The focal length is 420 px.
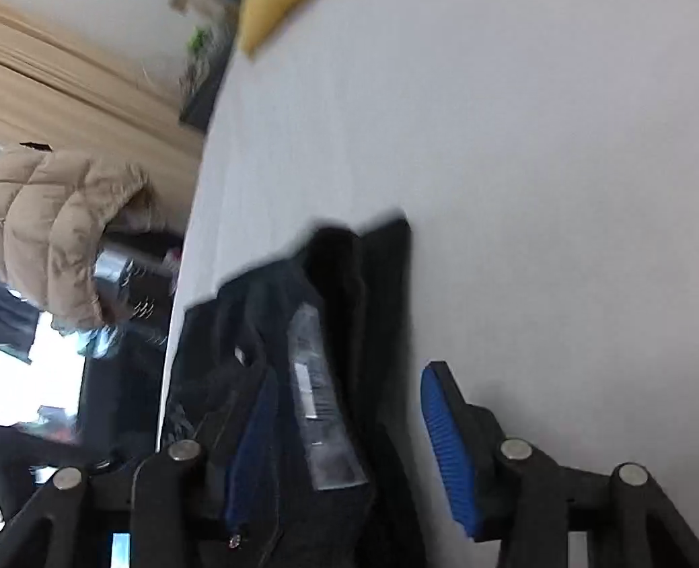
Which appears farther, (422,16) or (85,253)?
(85,253)

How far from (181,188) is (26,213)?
0.651 metres

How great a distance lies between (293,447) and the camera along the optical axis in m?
0.190

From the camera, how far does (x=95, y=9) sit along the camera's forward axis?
1328 millimetres

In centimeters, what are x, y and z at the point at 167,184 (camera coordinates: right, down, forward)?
(-69.8, -37.7, 144.1)

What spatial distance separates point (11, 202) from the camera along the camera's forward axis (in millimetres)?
918

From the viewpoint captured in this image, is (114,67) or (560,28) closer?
(560,28)

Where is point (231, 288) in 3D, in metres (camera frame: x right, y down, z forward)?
(-0.090, 0.004, 0.306)

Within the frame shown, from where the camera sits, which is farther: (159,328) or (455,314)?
(159,328)

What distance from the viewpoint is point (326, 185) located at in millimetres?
316

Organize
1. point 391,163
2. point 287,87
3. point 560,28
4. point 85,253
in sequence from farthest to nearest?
point 85,253 → point 287,87 → point 391,163 → point 560,28

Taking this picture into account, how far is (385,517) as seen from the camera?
15.7 centimetres

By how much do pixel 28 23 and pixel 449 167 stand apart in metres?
2.124

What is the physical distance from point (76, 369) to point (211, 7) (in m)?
2.310

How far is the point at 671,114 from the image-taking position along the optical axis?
0.124 meters

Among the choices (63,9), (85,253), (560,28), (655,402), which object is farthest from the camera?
(63,9)

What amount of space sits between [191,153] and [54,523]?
5.778 feet

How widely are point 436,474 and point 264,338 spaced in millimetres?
131

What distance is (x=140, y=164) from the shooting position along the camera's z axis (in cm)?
138.3

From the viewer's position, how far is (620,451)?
112 mm

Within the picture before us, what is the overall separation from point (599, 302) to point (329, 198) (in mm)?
215

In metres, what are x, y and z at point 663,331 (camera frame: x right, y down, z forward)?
(0.109, 0.018, 0.113)

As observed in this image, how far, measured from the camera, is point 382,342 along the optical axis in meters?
0.207
